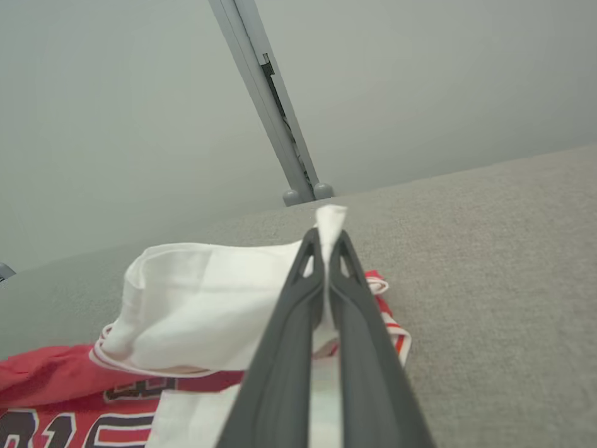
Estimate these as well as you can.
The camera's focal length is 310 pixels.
Query: I want to know how far the surface at <433, 30> is from the camera. Tell me briefly.
Result: Approximately 447 mm.
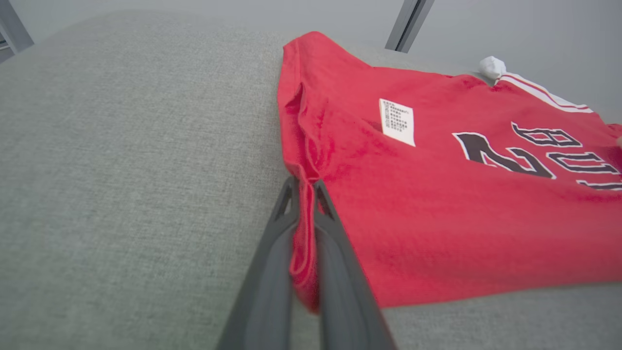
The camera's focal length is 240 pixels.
Query: I want to know how far the surface at <215, 182> is from the camera. Tell me briefly.
Result: Approximately 140 mm.
